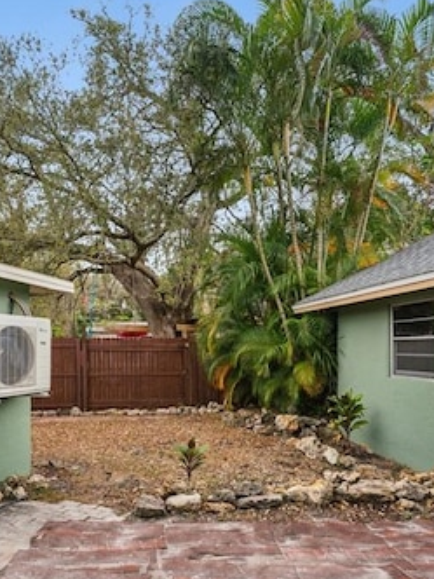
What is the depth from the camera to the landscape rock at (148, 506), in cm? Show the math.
Edge pixels: (133, 508), (166, 508)
Physical size across the line of sight ≈ 30.1 cm
Apparent size = 166 - 133 = 33 px
Focal length ≈ 480 px
Distance = focal length * physical size / apparent size = 480 * 30.1 / 33 = 437.8 cm
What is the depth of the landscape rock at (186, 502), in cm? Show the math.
Edge pixels: (164, 503), (202, 501)
Physical size across the line of sight ≈ 34.9 cm
Apparent size = sqrt((202 - 164)^2 + (503 - 501)^2) = 38 px
Distance = focal length * physical size / apparent size = 480 * 34.9 / 38 = 440.8 cm
